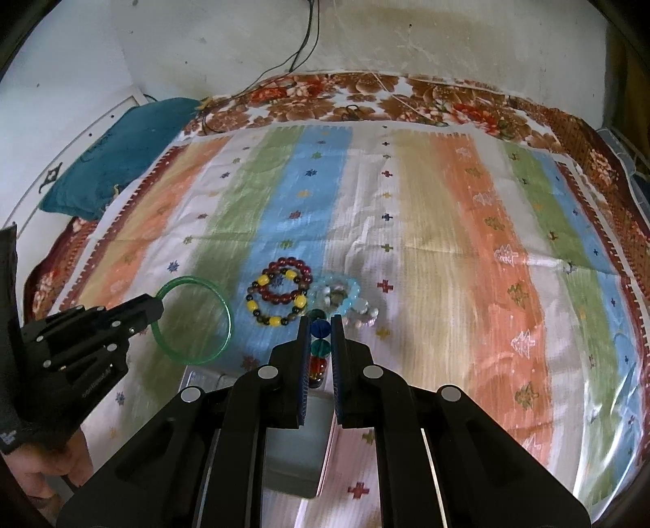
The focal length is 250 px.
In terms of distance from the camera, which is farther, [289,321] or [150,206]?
[150,206]

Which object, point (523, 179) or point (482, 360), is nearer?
point (482, 360)

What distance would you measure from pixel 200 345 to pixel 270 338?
9.4 centimetres

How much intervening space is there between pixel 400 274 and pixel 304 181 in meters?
0.25

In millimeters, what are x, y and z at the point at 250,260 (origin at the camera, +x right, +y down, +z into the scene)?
(-105, -7, 346)

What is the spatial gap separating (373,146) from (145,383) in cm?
58.0

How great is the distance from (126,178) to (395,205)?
29.50 inches

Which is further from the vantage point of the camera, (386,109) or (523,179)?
(386,109)

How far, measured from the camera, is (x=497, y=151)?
1.464 ft

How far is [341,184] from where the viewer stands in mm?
414

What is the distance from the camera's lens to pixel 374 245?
32.7 centimetres

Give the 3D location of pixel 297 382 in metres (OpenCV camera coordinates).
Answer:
(-0.009, 0.038, 0.075)

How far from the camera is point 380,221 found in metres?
0.35

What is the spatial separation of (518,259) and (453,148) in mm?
313

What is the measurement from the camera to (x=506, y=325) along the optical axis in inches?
9.37

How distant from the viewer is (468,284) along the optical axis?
0.906 ft

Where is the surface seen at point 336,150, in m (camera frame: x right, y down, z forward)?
(0.025, -0.240, 0.482)

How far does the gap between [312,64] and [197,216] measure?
0.68 m

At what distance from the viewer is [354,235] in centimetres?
34.2

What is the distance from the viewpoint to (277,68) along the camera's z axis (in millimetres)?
683

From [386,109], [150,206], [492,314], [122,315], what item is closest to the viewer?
[122,315]

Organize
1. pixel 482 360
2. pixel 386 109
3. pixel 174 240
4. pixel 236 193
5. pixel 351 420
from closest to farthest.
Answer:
1. pixel 351 420
2. pixel 482 360
3. pixel 174 240
4. pixel 236 193
5. pixel 386 109

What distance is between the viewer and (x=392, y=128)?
0.53 meters
